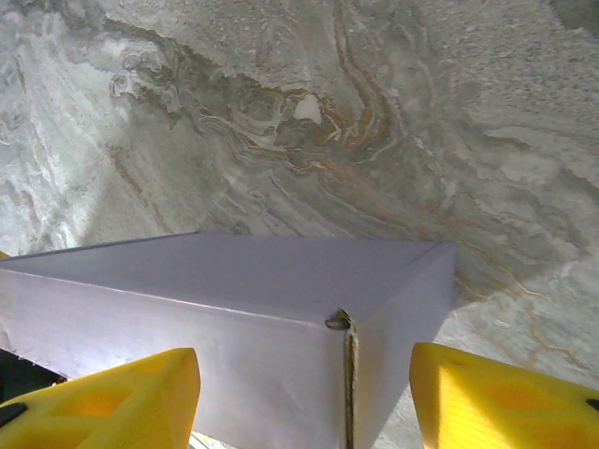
From the wrist camera view, is the thin cardboard paper box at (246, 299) on the gripper's left side? Reply YES or NO.
YES
Tool tip moves 3 cm along its heading. Still short of the thin cardboard paper box afterwards? Reply YES or NO.
NO
